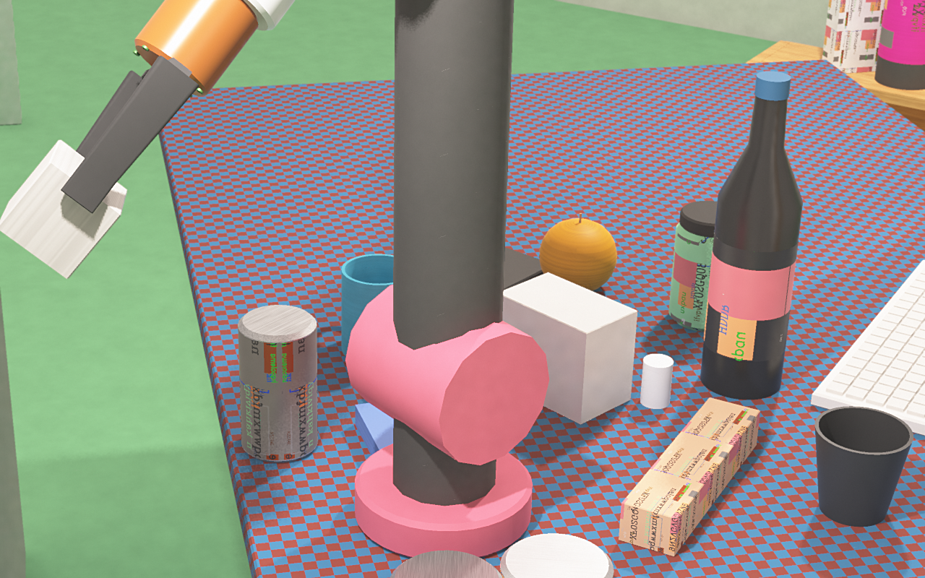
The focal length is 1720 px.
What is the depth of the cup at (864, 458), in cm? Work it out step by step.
Physical span ≈ 10.0 cm
Endpoints: (864, 407), (864, 526)
Apparent span = 526 - 407 = 119 px
Depth = focal length × physical span / apparent span = 1720 × 10.0 / 119 = 144.5 cm
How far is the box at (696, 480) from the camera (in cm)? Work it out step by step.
Physical span ≈ 5.7 cm
Endpoints: (662, 454), (717, 496)
Apparent span = √((717 - 662)² + (496 - 454)²) = 69 px
Depth = focal length × physical span / apparent span = 1720 × 5.7 / 69 = 142.1 cm
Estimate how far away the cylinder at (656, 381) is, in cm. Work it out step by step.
Physical span ≈ 5.0 cm
Endpoints: (654, 408), (659, 354)
Apparent span = √((659 - 654)² + (408 - 354)²) = 54 px
Depth = focal length × physical span / apparent span = 1720 × 5.0 / 54 = 159.3 cm
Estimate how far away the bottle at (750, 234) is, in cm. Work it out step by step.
Physical span ≈ 7.4 cm
Endpoints: (715, 231), (798, 239)
Apparent span = √((798 - 715)² + (239 - 231)²) = 83 px
Depth = focal length × physical span / apparent span = 1720 × 7.4 / 83 = 153.3 cm
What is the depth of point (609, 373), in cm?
155.1
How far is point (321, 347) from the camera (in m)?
1.668
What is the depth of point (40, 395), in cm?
305.7
